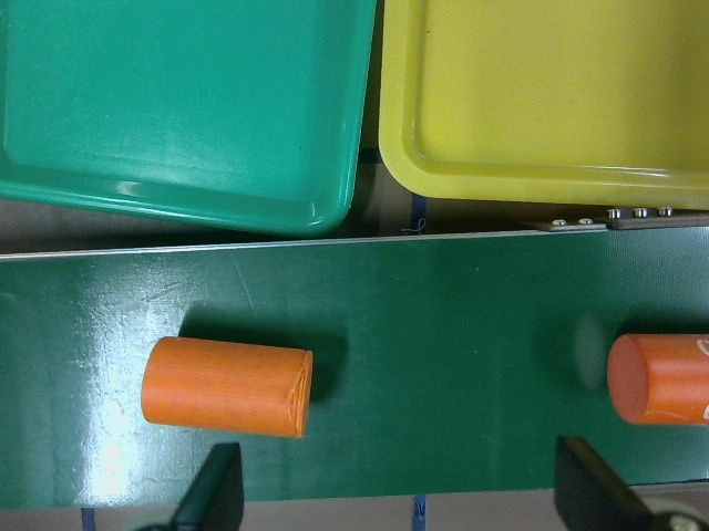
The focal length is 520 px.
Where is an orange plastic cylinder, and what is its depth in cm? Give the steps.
Position in the image: (201, 382)
Edge pixels: (144, 377), (308, 394)
Size in pixels = √((308 - 144)² + (394 - 377)²) = 165 px
True size ≈ 8.2 cm
Depth = focal length · true size / size in pixels = 520 · 8.2 / 165 = 25.8 cm
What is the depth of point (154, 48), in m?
0.33
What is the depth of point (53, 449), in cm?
29.2
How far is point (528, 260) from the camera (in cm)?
27.9
